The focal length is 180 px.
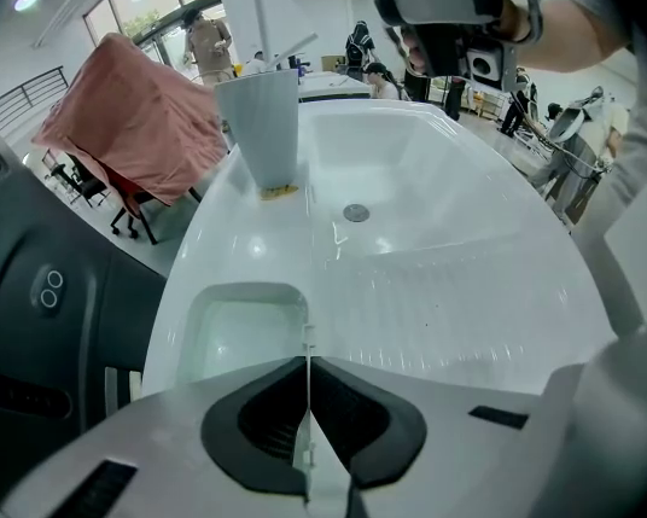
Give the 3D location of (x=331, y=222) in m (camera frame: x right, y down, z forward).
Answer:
(0.018, -0.080, 0.399)

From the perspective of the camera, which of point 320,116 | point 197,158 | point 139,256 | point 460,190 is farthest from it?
point 139,256

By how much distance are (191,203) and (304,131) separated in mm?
1113

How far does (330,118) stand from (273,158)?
1.031ft

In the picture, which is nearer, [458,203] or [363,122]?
[458,203]

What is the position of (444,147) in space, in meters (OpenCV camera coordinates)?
(0.265, -0.239, 0.329)

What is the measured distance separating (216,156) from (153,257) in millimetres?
749

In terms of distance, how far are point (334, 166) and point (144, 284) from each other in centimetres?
52.8

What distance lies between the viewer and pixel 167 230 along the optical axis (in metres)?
0.963

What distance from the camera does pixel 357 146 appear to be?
434 millimetres

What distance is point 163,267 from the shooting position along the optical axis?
2.727ft

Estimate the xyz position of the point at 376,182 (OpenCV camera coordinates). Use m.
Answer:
(0.137, -0.195, 0.450)

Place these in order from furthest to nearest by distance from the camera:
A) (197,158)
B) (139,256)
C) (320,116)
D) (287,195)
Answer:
(139,256) > (197,158) > (320,116) > (287,195)

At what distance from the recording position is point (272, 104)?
5.10 inches

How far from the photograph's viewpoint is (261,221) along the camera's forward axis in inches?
7.69

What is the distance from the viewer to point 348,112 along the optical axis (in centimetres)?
37.9

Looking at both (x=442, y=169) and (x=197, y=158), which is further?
(x=197, y=158)

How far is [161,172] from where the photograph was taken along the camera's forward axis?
50.8cm

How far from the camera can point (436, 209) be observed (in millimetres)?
379

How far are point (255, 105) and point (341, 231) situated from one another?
289 mm

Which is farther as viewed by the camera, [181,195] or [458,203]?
[181,195]

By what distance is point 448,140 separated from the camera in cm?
31.5

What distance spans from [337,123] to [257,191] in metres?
0.321
